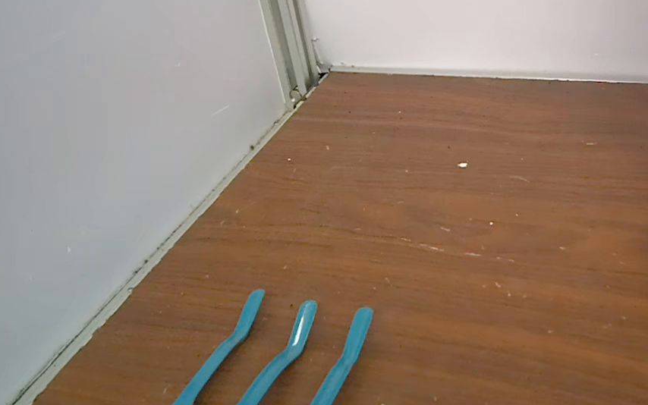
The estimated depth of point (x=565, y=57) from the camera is 44.3 centimetres.
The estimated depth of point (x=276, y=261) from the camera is 32.4 centimetres.
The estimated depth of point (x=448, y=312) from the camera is 26.1 centimetres.
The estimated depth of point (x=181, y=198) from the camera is 44.4 centimetres.
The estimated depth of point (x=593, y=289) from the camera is 24.6 centimetres.
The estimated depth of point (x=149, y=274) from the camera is 34.1 centimetres.
